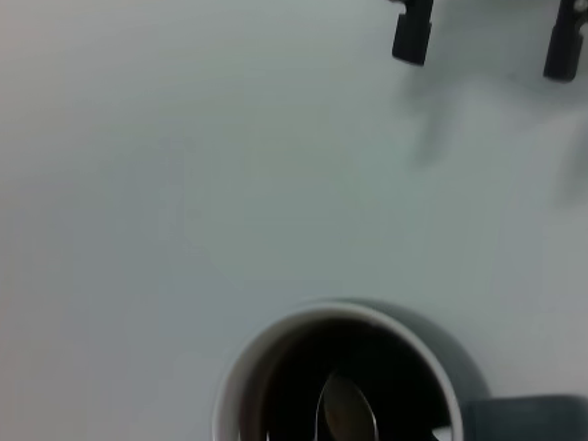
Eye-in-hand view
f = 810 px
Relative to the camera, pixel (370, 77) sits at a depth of 13.2 inches.
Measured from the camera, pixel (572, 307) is 11.6 inches away.
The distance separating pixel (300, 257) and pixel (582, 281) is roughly 4.0 inches.
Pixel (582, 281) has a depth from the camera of 11.6 inches.
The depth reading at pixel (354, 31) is 13.5 inches.
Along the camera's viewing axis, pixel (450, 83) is 12.8 inches out.
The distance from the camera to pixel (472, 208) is 12.3 inches.
